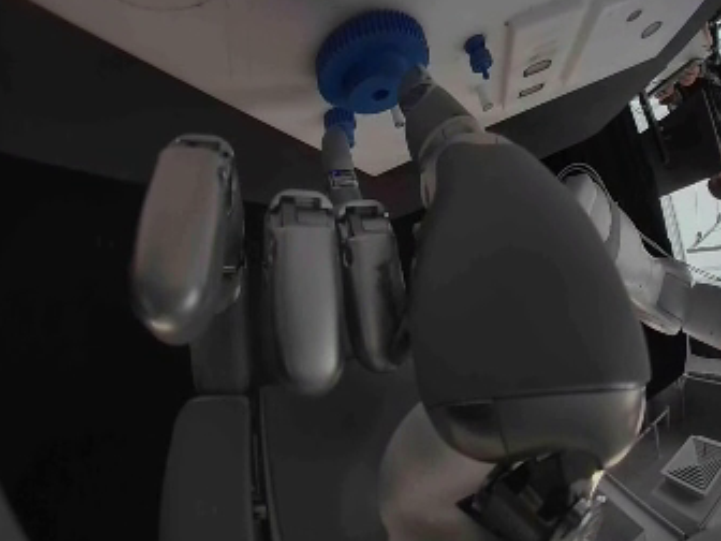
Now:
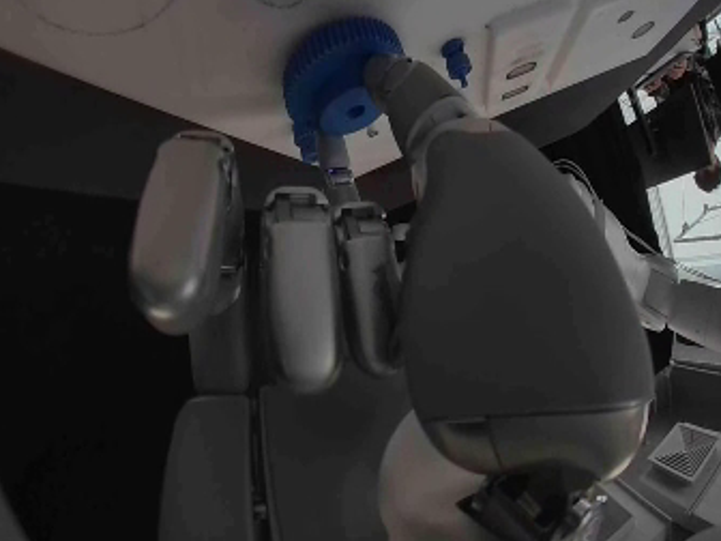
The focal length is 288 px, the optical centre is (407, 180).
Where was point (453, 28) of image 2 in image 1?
[476, 25]
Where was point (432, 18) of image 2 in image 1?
[456, 15]
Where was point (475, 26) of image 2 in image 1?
[495, 23]
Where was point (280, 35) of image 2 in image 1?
[322, 24]
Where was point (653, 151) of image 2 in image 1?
[666, 159]
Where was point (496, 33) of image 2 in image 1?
[515, 29]
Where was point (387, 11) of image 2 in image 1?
[415, 7]
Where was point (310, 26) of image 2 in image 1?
[350, 17]
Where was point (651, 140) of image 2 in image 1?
[663, 148]
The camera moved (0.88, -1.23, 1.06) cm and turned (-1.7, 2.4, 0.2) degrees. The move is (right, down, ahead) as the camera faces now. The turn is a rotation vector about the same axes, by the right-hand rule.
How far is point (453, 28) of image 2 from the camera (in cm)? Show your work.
Match in image 1: (476, 25)
Lens distortion: too large to triangulate
Depth by eye ~ 14.4 cm
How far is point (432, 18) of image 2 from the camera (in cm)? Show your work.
Match in image 1: (456, 15)
Lens distortion: too large to triangulate
Depth by eye ~ 13.1 cm
